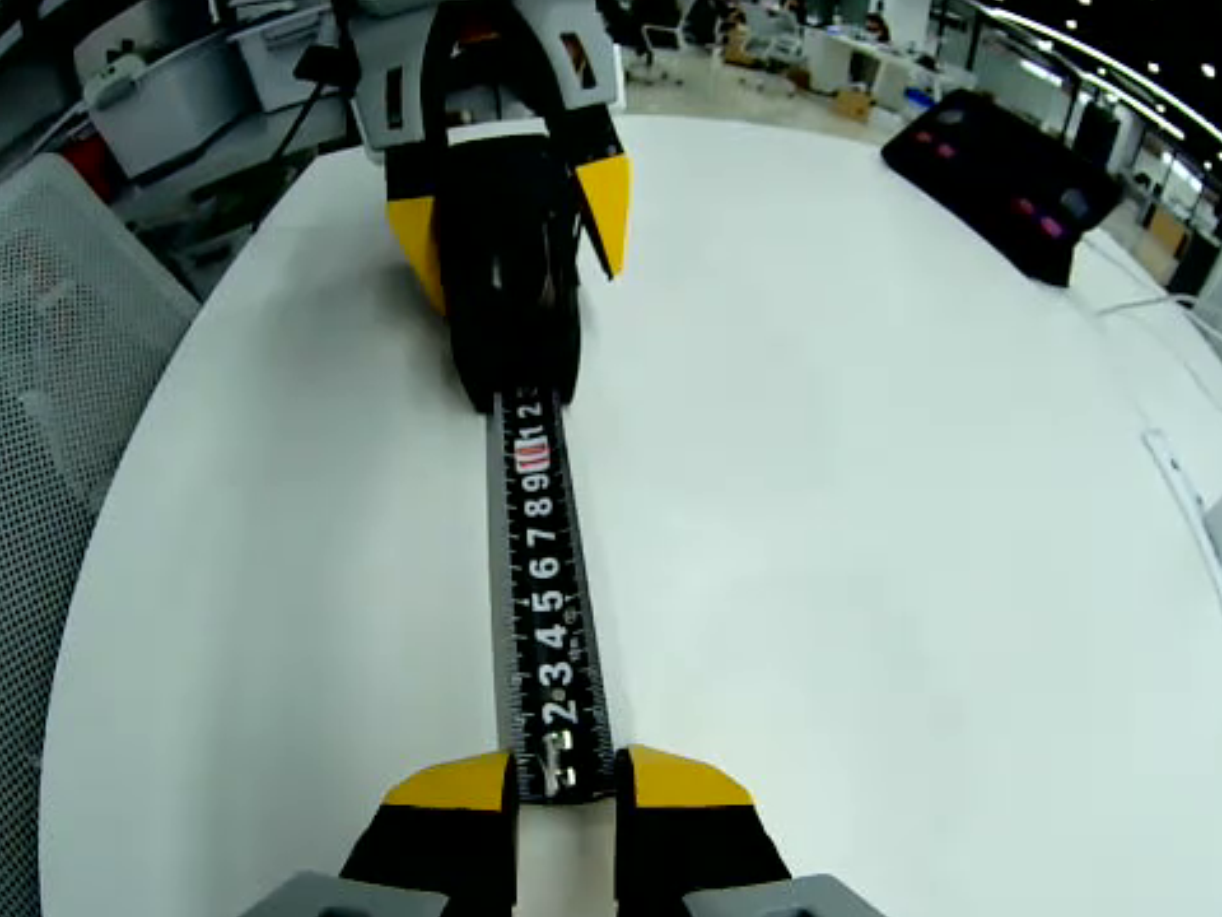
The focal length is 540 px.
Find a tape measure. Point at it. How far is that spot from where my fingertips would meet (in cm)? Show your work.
Where the fingertips would meet: pixel (584, 730), depth ≈ 12.5 cm
Tape measure: pixel (553, 701), depth ≈ 12.4 cm
Ahead = object depth - fingertip depth = 12.4 - 12.5 = -0.1 cm
Right of the fingertips ≈ -0.8 cm
Down from the fingertips ≈ -0.9 cm
Total distance = √(ahead² + right² + down²) = √((-0.1)² + (-0.8)² + (-0.9)²) = 1.2 cm
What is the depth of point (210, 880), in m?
0.098
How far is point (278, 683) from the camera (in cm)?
13.8
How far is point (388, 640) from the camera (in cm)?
14.7
